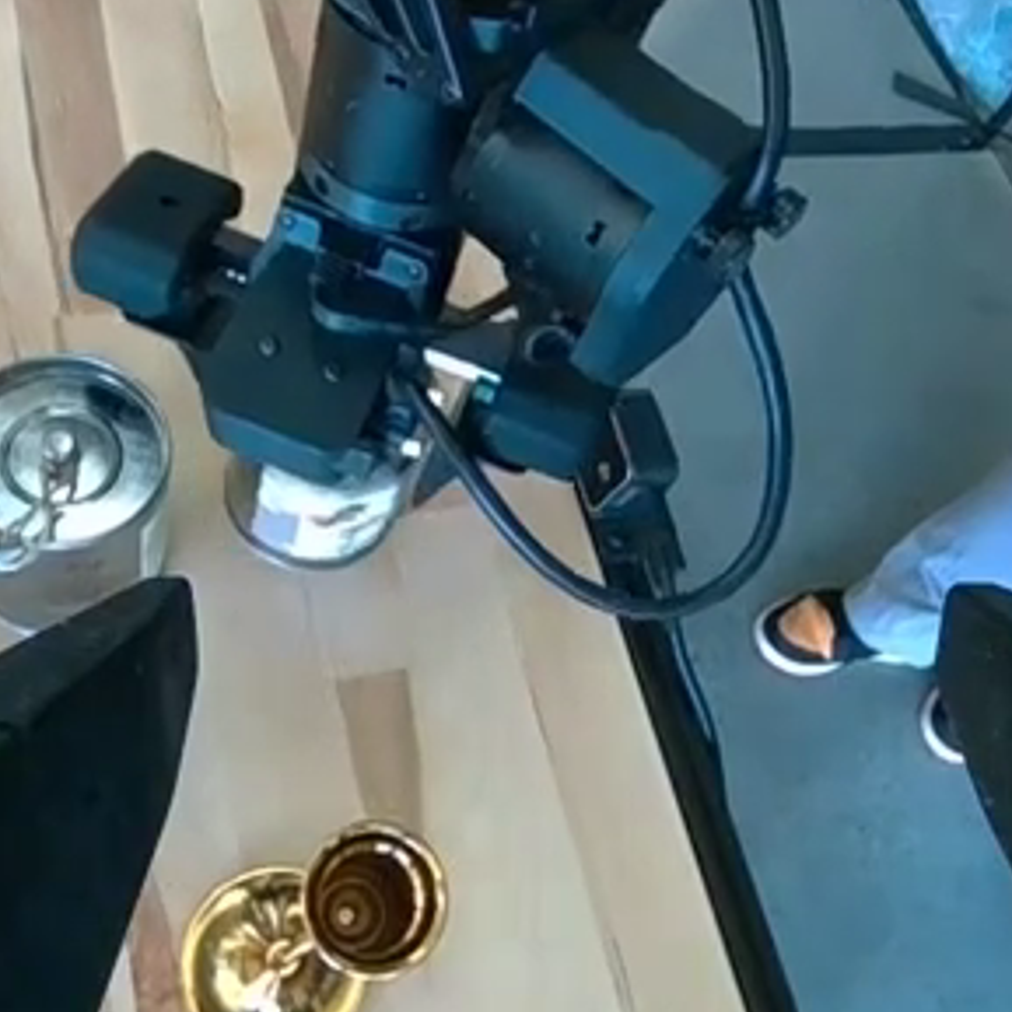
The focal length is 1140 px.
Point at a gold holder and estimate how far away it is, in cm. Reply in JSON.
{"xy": [372, 933], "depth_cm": 38.9}
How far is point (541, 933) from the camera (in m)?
0.448
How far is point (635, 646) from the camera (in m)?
0.518
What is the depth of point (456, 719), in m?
0.481
